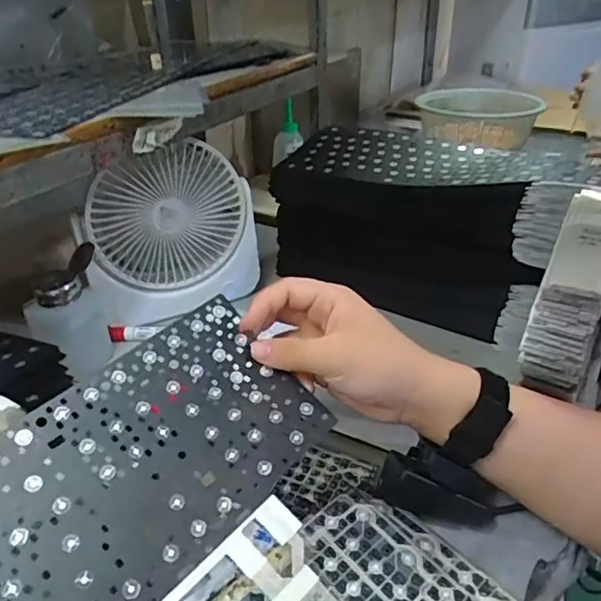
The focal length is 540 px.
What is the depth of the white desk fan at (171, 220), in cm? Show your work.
Opposite edges: (172, 143), (172, 317)
Actual size ≈ 19.2 cm
Size in pixels = 317 − 143 = 174 px
Depth = focal length × actual size ÷ size in pixels = 540 × 19.2 ÷ 174 = 59.6 cm
